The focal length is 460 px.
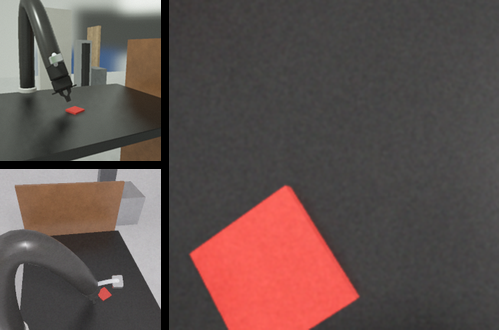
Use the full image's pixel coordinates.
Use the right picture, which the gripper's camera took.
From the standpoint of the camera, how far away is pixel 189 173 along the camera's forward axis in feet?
0.632

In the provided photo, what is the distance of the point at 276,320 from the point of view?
6.68 inches

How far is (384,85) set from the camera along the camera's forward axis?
0.586 feet

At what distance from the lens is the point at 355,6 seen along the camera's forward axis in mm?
185

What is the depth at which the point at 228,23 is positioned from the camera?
198 mm

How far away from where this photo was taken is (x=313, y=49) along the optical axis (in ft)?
0.614

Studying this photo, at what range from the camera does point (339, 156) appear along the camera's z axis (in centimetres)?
17.9

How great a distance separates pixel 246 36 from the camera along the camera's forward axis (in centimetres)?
19.5

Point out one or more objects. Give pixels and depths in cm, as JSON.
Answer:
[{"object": "tile", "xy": [271, 275], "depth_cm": 17.2}]
